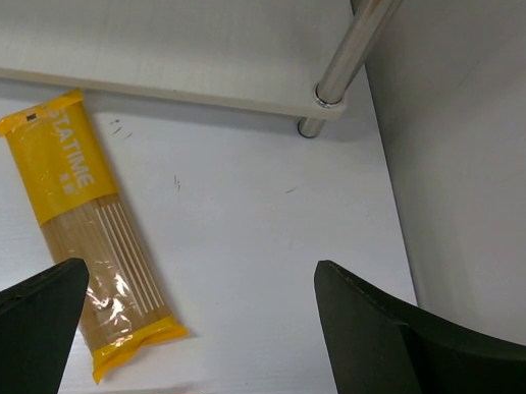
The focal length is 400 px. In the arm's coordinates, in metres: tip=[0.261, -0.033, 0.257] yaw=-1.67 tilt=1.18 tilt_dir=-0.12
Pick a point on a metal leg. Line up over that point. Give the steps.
Metal leg: pixel (352, 46)
Spot straight below the gripper: (198, 315)
Offset right in the image ≈ 0.118 m
Offset up in the image ≈ 0.196 m
Image right, in the arm's axes = (cos(yaw), sin(yaw)) = (cos(-1.67), sin(-1.67)) = (-0.099, -0.995)
Image up, in the arm's axes = (-sin(yaw), cos(yaw)) = (0.995, -0.099)
Move = offset right * image right + offset up * image up = 0.118 * (-0.099, -0.995) + 0.196 * (0.995, -0.099) = (0.183, -0.137) m
Target = tip + move = (0.261, -0.033) + (0.183, -0.137) = (0.444, -0.170) m
Distance to move = sqrt(0.183^2 + (-0.137)^2) = 0.229 m
Lined up to begin with (within 0.02 m)? 0.229 >= 0.02, so no
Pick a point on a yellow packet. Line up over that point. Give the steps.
Yellow packet: pixel (82, 217)
Spot straight below the gripper: (198, 315)
Offset right in the image ≈ -0.111 m
Offset up in the image ≈ 0.087 m
Image right, in the arm's axes = (cos(yaw), sin(yaw)) = (cos(-1.67), sin(-1.67)) = (-0.099, -0.995)
Image up, in the arm's axes = (-sin(yaw), cos(yaw)) = (0.995, -0.099)
Move = offset right * image right + offset up * image up = -0.111 * (-0.099, -0.995) + 0.087 * (0.995, -0.099) = (0.098, 0.102) m
Target = tip + move = (0.261, -0.033) + (0.098, 0.102) = (0.359, 0.069) m
Distance to move = sqrt(0.098^2 + 0.102^2) = 0.141 m
Lined up to begin with (within 0.02 m)? 0.141 >= 0.02, so no
